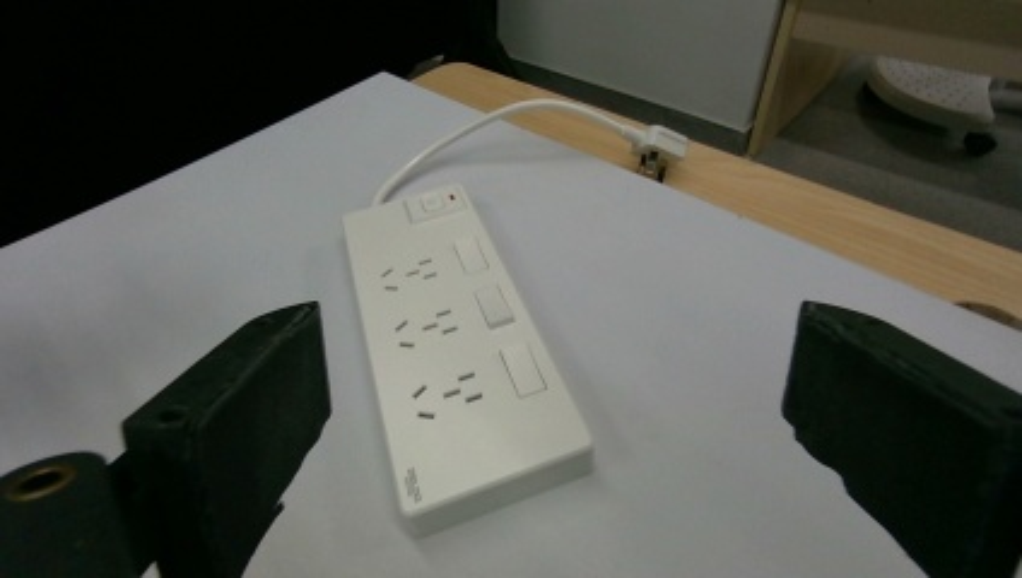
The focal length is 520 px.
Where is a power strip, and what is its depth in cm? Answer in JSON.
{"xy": [483, 427], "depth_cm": 23.2}
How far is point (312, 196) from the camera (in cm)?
41.5
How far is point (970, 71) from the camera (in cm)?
105.5
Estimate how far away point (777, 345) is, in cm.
27.7
